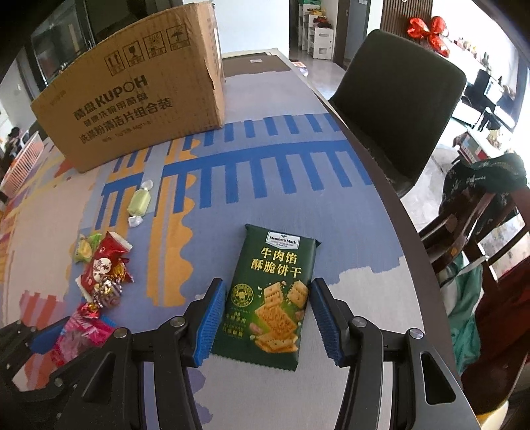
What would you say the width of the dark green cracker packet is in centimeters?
about 4.5 centimetres
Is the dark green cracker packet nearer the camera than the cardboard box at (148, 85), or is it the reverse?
the dark green cracker packet
